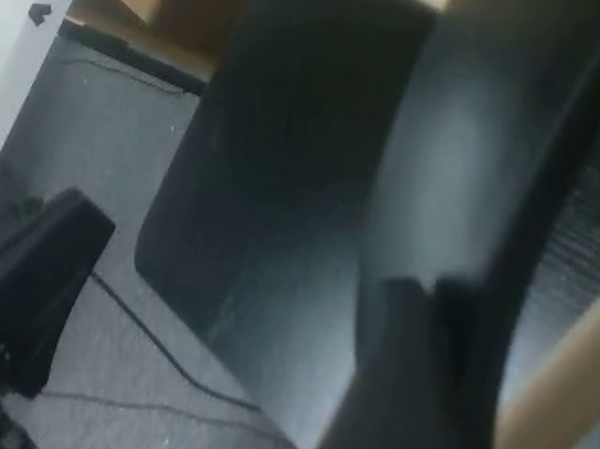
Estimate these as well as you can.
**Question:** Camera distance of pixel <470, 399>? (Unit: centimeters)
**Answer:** I'd estimate 9.0 cm.

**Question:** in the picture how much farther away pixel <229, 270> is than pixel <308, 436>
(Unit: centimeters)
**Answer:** Depth difference is 12.2 cm.

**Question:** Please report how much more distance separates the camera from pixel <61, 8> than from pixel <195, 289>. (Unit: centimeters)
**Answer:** Roughly 26.6 cm.

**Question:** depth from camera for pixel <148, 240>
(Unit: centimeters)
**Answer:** It's 81.6 cm away.

